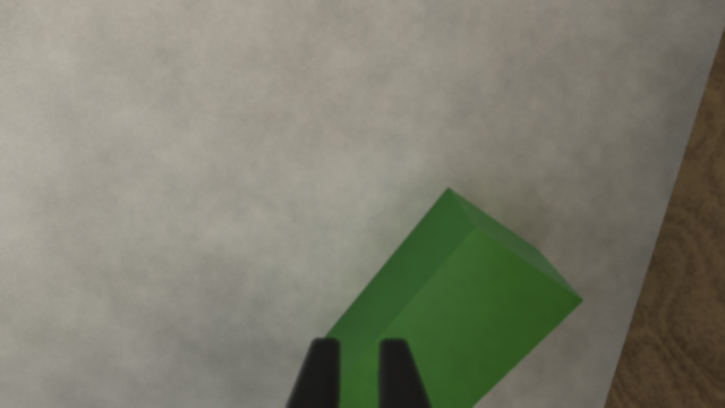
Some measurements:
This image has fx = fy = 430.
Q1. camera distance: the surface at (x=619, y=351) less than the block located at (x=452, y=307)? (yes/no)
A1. No.

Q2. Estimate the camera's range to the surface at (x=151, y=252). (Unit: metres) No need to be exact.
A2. About 0.17m.

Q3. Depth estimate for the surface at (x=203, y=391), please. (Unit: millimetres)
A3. About 193mm.

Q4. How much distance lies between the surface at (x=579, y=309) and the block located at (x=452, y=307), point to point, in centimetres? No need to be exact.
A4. About 8cm.

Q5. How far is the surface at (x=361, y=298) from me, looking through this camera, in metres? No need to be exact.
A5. About 0.17m.

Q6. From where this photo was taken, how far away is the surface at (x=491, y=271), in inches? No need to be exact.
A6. About 5in.

